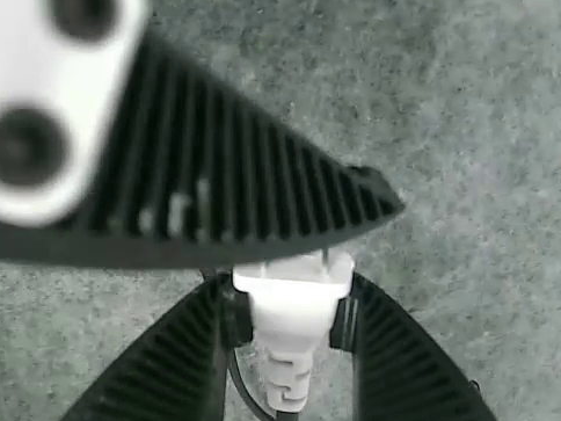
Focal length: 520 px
[request] Tell me how far it is between the point at <255, 393> and the point at <497, 40>. Use m. A rough figure will do. Number only.
[reply] 0.16
[request] whats closer to the camera the point at <470, 122> or the point at <454, 389>
[reply] point at <454, 389>
[request] Distance of the point at <144, 387> relative to the point at <413, 291>, in m? A rough figure will do. Number only.
[reply] 0.14
[request] What's the depth to the point at <497, 40>, in m? A rough figure will do. Number only.
[reply] 0.17
